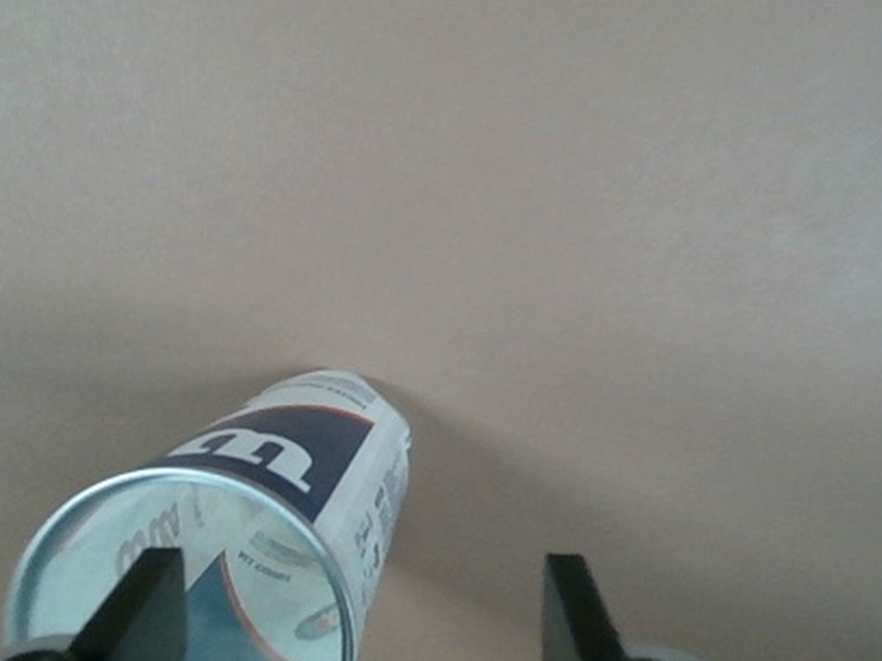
* **gripper-frame in-plane end effector move to the can near x=276, y=503:** 21 mm left, 15 mm up
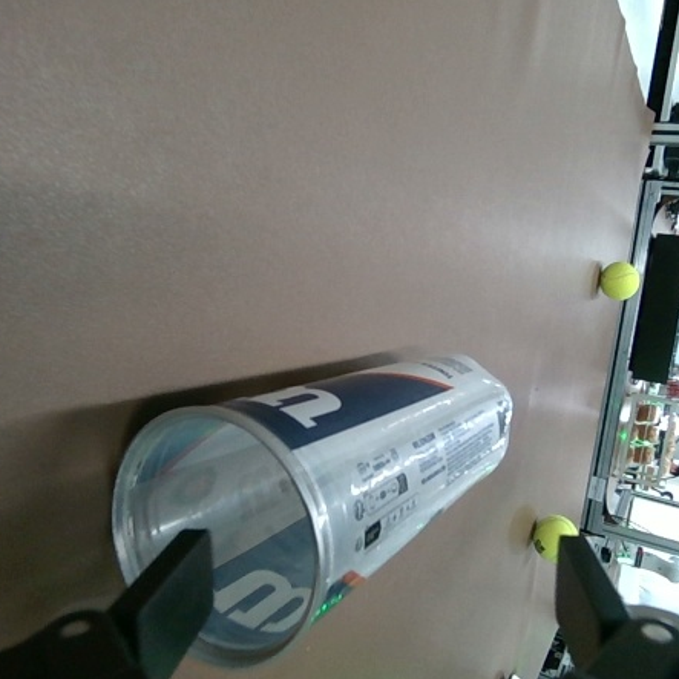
* **gripper-frame in-plane end effector move to the can near x=311, y=482:** 22 mm left, 21 mm up
